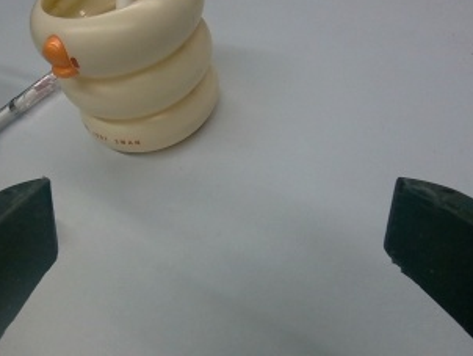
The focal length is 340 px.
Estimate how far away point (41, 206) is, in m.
0.079
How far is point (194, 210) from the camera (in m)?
0.202
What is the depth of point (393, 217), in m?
0.082
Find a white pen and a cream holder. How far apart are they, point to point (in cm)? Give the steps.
White pen: pixel (46, 85), depth ≈ 30.5 cm
Cream holder: pixel (126, 54), depth ≈ 17.0 cm
Offset in the image plane ≈ 9.8 cm
Depth offset = 30.5 - 17.0 = 13.5 cm
Total distance = √(offset in the image plane² + depth offset²) = √(9.8² + 13.5²) = 16.7 cm
